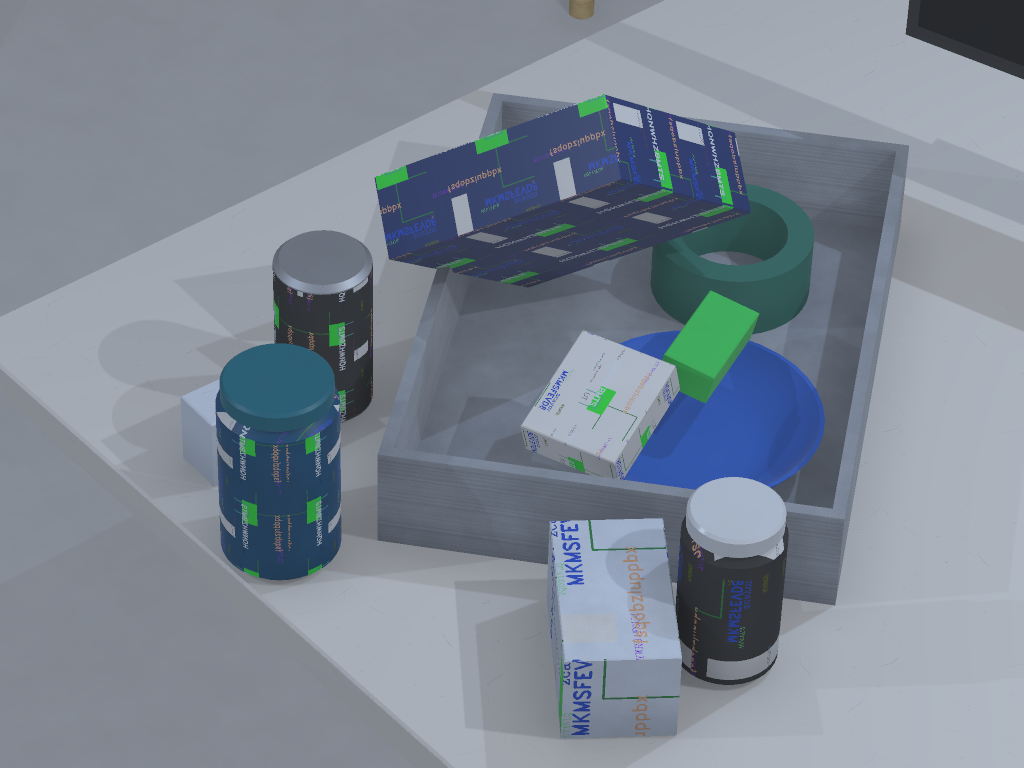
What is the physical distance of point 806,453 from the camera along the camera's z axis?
8.154 ft

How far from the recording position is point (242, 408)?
2340 mm

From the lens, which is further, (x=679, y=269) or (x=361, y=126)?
(x=361, y=126)

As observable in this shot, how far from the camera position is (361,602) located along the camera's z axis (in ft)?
7.923

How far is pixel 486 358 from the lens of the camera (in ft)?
8.521

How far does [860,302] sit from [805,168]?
0.362ft

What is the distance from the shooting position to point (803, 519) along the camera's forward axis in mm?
2380

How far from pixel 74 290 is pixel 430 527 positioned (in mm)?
363

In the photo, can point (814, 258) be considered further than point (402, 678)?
Yes

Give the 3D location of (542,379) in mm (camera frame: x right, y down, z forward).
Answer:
(21, -3, 2582)

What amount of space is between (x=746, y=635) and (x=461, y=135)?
605mm

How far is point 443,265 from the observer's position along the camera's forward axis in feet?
8.376

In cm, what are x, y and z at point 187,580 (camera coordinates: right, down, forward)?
(-29.9, 18.1, 348.0)

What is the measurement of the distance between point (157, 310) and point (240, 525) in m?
0.283

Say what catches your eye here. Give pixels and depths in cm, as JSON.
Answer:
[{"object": "jar", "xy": [731, 580], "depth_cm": 229.9}]

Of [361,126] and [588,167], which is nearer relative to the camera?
[588,167]

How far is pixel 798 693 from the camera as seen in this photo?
2361 millimetres

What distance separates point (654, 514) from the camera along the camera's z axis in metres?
2.400
